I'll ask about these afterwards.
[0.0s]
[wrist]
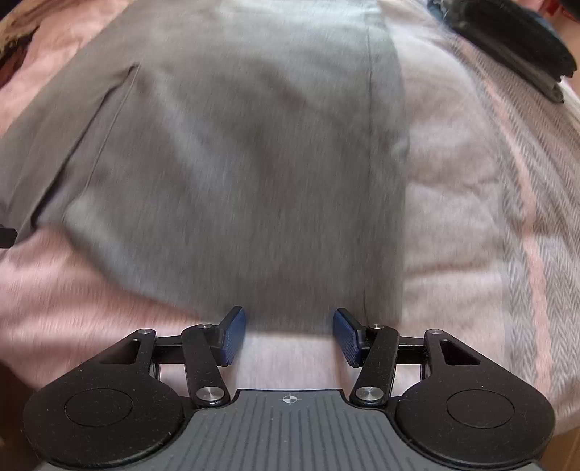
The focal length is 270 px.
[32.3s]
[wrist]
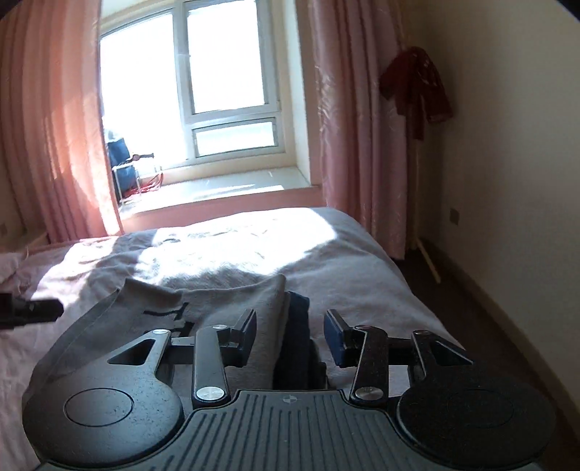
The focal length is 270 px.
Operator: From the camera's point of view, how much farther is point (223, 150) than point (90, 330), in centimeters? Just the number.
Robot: 195.1
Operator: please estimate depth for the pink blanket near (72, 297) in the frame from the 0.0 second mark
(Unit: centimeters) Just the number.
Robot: 12.9
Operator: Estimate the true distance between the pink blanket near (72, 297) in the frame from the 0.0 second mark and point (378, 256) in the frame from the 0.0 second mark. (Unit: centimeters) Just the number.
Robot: 19.0
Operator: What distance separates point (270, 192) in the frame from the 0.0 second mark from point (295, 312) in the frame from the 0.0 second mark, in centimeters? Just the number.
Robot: 6.9
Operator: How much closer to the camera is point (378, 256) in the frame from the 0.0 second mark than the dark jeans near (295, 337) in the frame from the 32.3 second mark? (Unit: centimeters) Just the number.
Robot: 10.0
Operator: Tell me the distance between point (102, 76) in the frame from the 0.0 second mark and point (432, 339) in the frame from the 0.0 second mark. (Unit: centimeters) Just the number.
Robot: 34.1
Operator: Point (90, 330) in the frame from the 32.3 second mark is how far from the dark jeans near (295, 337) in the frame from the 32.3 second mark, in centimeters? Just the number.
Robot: 21.9
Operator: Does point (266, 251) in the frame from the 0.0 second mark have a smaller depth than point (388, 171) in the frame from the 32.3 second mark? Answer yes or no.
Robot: Yes.
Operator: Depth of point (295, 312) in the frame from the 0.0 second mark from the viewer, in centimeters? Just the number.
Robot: 14.2
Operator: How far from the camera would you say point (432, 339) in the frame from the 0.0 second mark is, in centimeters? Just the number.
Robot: 8.0
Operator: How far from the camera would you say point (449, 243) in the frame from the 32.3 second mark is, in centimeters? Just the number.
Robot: 152.0
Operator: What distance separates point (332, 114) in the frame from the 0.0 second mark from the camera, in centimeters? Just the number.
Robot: 17.6
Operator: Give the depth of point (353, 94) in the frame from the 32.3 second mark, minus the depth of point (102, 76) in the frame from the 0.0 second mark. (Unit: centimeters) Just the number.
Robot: 103.0
